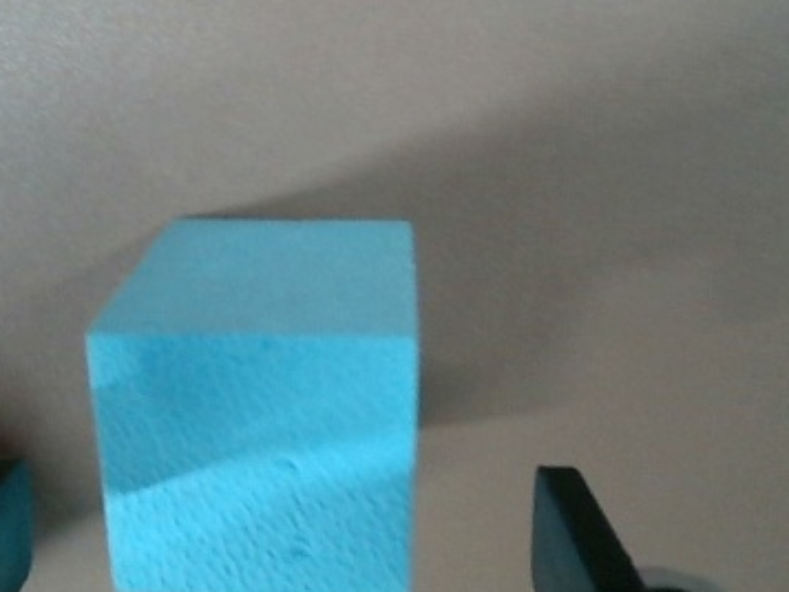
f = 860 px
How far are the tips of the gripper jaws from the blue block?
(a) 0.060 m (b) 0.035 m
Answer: (b)
